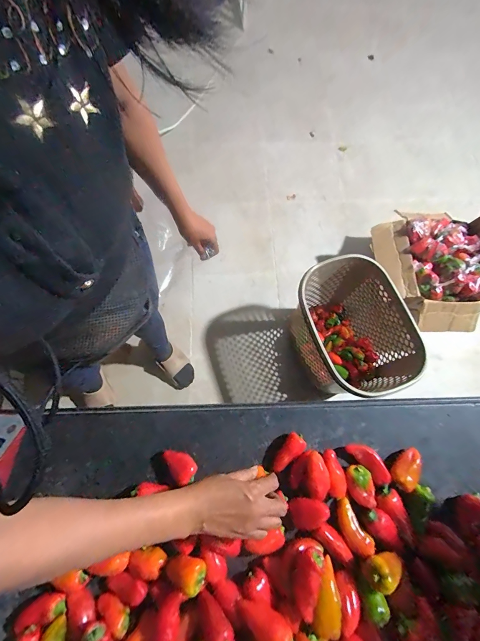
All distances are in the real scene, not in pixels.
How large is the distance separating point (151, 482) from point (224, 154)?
1637mm

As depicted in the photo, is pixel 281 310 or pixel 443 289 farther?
pixel 281 310

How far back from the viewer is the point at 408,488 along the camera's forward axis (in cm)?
46.1

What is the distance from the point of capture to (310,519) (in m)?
0.430

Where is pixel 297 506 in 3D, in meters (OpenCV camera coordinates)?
(0.087, 0.280, 0.442)

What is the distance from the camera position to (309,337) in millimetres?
1245

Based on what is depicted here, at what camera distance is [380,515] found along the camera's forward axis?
443 mm

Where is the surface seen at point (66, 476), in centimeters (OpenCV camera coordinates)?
(-27.0, 24.2, 45.7)

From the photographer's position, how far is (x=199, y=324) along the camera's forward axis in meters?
1.314

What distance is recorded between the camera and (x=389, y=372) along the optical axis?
41.59 inches

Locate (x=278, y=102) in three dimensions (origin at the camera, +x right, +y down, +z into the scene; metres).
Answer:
(0.221, -1.249, 1.683)

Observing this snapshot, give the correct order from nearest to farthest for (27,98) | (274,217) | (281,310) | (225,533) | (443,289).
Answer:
(27,98) < (225,533) < (443,289) < (281,310) < (274,217)

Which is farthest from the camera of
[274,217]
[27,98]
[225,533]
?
[274,217]

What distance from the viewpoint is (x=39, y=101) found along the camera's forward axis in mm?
178

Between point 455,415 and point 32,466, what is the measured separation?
0.708 meters

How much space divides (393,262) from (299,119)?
1.096 metres

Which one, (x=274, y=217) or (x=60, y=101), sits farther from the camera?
(x=274, y=217)

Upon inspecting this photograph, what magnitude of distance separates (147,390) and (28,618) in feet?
2.797

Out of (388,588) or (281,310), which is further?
(281,310)

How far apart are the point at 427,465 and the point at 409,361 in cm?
51.9

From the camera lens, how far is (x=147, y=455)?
0.495m

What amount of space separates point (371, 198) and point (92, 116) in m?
1.533

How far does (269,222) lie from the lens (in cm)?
148.4
